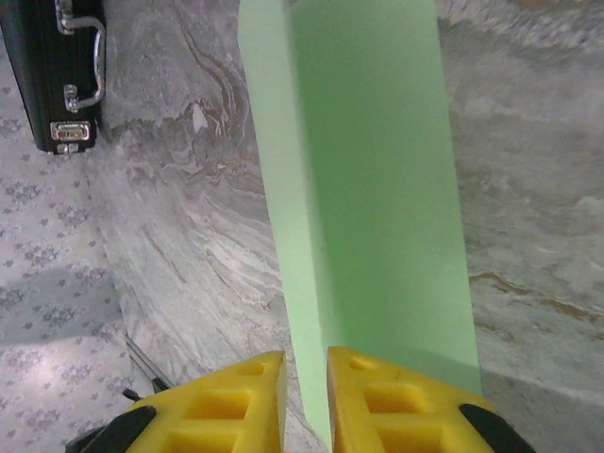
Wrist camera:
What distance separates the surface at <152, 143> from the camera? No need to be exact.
32 cm.
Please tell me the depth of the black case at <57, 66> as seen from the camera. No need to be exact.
36 cm.
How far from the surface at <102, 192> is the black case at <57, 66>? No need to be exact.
23 cm.
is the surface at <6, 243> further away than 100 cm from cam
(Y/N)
N.
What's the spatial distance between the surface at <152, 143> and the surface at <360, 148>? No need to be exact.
25 cm.
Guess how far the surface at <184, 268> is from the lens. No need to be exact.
33 cm.
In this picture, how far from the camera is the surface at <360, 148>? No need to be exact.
13 cm.
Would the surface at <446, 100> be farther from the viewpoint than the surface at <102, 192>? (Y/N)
N.
